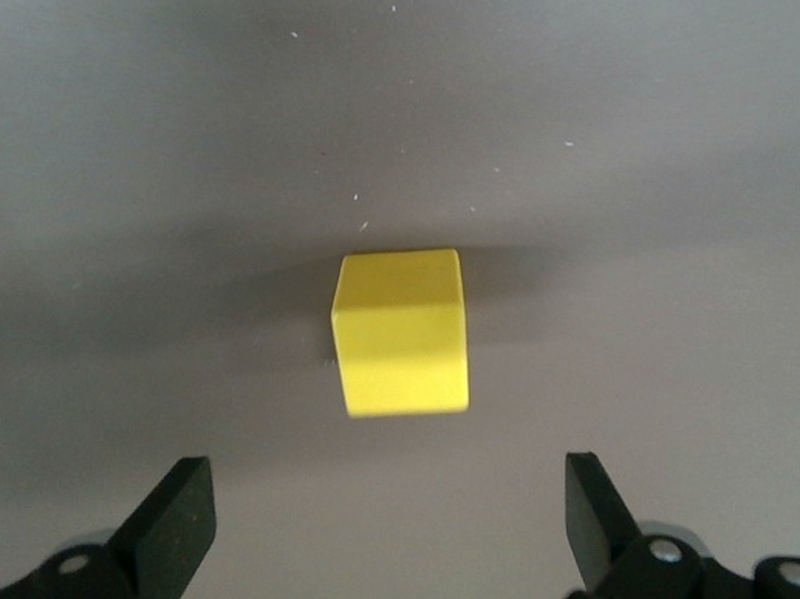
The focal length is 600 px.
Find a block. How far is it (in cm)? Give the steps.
Location: (401, 333)
Opposite edges: (394, 253), (404, 413)
Apparent size = sqrt((404 - 394)^2 + (413 - 253)^2) = 160 px
True size ≈ 6.9 cm
Distance = focal length * true size / apparent size = 600 * 6.9 / 160 = 25.9 cm
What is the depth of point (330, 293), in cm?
28.0
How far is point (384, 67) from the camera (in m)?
0.235
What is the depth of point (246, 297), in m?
0.280
